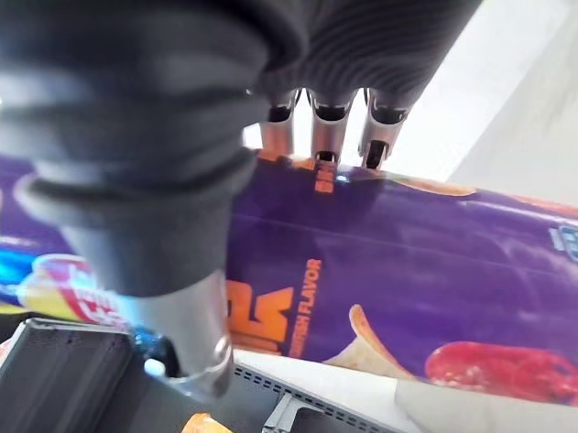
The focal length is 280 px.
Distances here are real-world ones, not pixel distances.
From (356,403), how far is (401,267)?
738mm

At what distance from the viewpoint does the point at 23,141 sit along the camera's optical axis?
45 millimetres

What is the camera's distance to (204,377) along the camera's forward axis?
3.01 inches

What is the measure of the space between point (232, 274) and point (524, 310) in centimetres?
8.8

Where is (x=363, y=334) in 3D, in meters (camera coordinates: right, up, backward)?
(0.023, -0.037, -0.086)

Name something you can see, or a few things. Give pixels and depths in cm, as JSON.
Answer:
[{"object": "purple can", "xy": [437, 281], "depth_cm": 8.4}]

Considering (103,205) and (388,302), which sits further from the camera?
(388,302)

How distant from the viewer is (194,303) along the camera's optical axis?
65 millimetres

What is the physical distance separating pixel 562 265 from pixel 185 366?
11.4 centimetres

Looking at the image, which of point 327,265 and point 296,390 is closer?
point 327,265

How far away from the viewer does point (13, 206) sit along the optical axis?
8.1cm

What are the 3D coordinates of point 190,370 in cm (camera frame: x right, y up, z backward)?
(-2.7, -4.2, -7.4)

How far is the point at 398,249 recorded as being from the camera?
85 mm

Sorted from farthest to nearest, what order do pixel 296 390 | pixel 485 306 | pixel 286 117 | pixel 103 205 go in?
pixel 296 390, pixel 286 117, pixel 485 306, pixel 103 205

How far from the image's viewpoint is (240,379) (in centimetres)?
66.2

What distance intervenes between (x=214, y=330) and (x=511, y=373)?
91mm

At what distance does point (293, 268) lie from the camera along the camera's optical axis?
3.30 inches

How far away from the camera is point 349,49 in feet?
0.210
